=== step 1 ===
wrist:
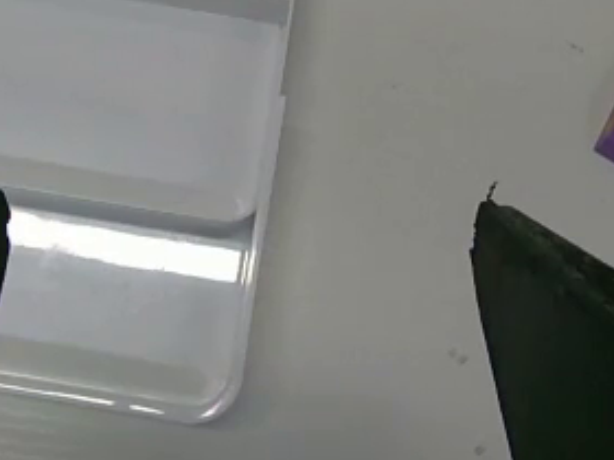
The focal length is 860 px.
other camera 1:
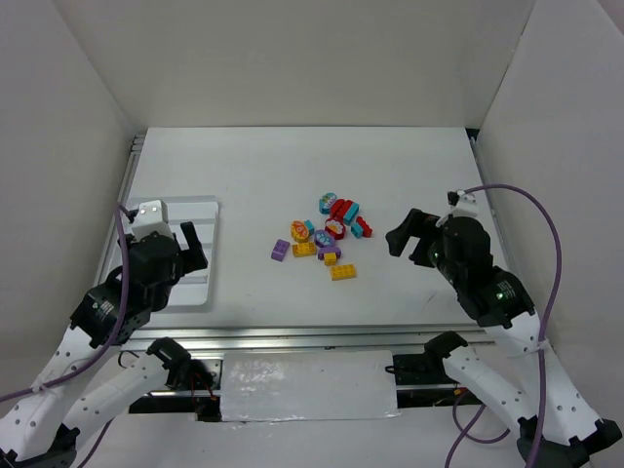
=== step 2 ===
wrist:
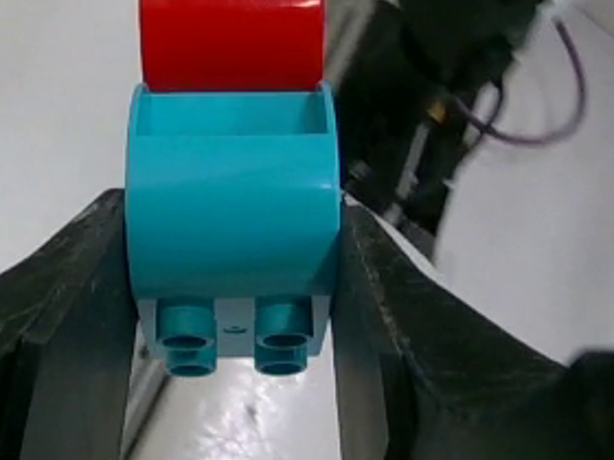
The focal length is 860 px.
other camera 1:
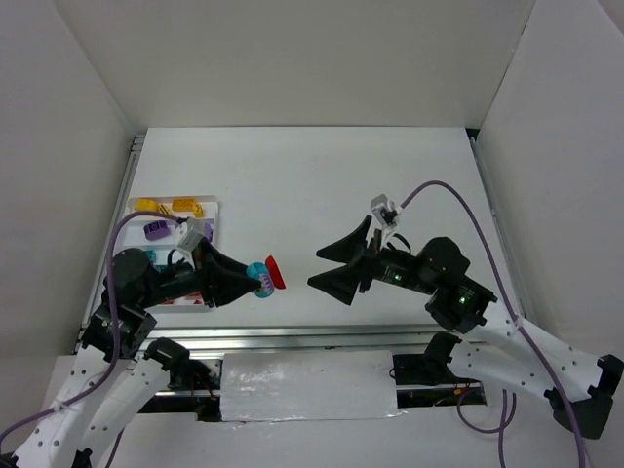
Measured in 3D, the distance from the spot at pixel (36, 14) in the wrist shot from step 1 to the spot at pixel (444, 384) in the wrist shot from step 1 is 249 mm.
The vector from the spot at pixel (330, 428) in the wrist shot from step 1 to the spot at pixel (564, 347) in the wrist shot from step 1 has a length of 286 mm.
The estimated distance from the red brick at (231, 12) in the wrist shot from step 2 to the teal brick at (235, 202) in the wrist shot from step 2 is 34 mm.
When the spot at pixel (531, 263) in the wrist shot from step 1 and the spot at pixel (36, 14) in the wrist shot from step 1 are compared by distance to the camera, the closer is the spot at pixel (531, 263) in the wrist shot from step 1.
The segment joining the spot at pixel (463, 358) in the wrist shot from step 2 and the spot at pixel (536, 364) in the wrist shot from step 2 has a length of 6 mm.
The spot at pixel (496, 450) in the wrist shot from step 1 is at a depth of 393 mm.
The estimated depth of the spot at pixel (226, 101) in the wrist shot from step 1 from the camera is 391 mm.
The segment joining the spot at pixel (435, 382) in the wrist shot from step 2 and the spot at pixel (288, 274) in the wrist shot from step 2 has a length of 66 mm.
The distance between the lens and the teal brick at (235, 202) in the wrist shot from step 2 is 130 mm.
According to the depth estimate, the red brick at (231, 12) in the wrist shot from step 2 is 142 mm from the camera.
